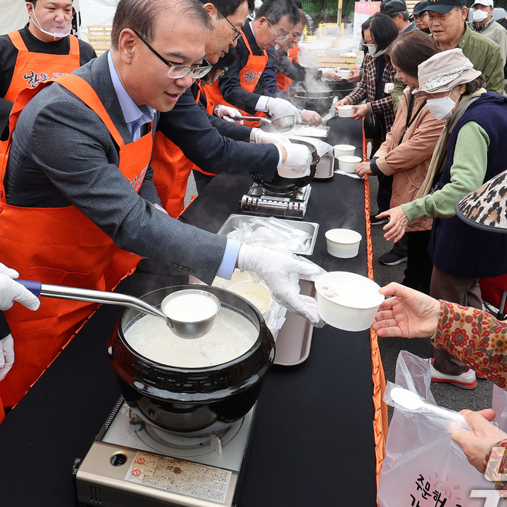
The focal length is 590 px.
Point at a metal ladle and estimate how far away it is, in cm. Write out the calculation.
Location: (129, 304)
Opposite edges: (17, 280), (213, 323)
Size in pixels = √((213 - 17)² + (323 - 280)²) = 201 px
True size ≈ 35.6 cm
Depth = focal length × true size / size in pixels = 590 × 35.6 / 201 = 104.5 cm
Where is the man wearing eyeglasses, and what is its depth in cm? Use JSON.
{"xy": [109, 180], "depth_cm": 137.1}
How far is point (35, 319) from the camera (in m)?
1.507
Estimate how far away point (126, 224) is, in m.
1.361
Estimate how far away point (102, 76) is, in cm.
151.5
